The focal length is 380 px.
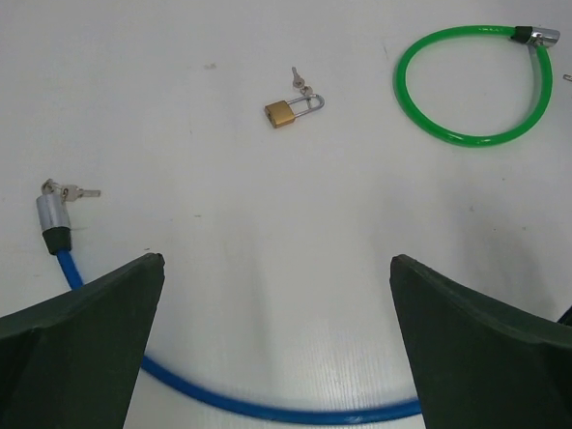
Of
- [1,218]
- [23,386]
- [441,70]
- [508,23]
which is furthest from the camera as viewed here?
[508,23]

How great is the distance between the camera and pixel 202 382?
340 millimetres

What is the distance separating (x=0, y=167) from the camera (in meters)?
0.410

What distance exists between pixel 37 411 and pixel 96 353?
23 millimetres

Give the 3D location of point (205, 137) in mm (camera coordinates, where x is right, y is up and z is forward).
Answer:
(-94, 90, 439)

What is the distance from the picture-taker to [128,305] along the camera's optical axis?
117mm

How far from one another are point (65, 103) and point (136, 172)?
0.135m

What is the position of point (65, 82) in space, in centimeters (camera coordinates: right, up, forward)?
(-27.3, 16.3, 45.8)

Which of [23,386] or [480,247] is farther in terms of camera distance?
[480,247]

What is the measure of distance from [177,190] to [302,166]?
14.3cm

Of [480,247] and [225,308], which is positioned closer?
[225,308]

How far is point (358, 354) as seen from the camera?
0.357m

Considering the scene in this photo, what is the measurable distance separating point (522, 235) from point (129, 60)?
0.516 meters

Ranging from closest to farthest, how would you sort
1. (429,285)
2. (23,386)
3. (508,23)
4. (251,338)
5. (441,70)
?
(23,386), (429,285), (251,338), (441,70), (508,23)

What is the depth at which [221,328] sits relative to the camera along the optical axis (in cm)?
35.9

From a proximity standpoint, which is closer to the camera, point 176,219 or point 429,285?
point 429,285

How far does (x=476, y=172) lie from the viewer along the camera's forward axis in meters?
0.442

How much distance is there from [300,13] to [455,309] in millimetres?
530

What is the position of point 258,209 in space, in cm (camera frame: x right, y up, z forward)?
(-3.0, 0.6, 40.8)

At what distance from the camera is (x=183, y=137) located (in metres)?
0.437

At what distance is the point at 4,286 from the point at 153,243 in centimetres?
14.7

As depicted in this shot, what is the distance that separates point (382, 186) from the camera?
1.400ft

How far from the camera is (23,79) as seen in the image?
0.456 meters
